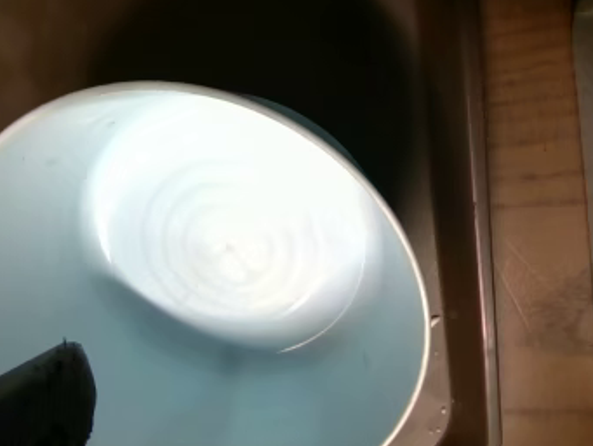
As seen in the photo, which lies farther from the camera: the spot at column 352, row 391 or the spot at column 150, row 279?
The spot at column 150, row 279
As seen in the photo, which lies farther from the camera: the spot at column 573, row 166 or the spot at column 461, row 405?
The spot at column 461, row 405
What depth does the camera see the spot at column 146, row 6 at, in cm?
15.9 cm
